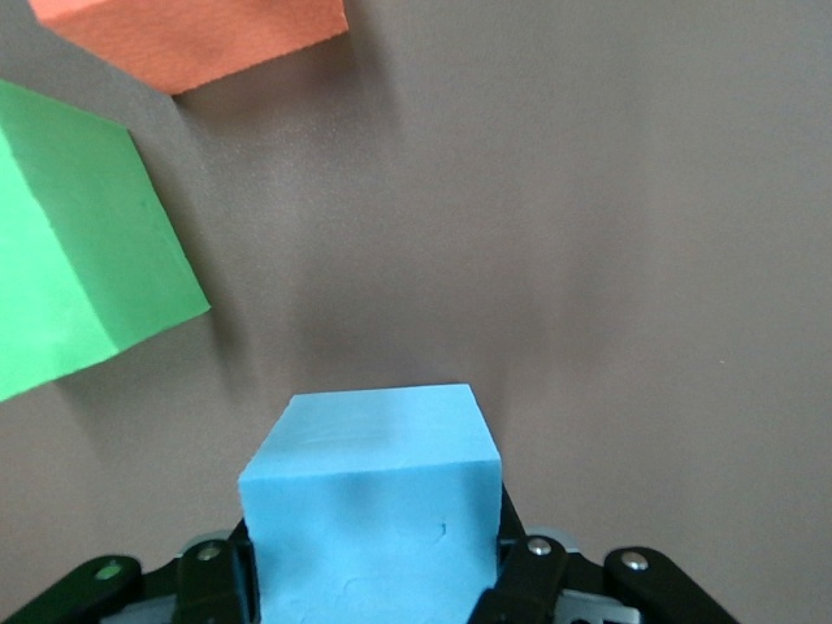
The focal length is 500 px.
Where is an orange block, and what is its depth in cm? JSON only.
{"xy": [177, 46], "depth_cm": 12.3}
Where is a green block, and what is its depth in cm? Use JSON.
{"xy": [96, 276], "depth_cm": 11.0}
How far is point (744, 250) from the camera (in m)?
0.173
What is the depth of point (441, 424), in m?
0.136
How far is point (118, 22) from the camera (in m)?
0.105
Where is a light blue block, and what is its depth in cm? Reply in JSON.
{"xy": [371, 488], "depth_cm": 11.2}
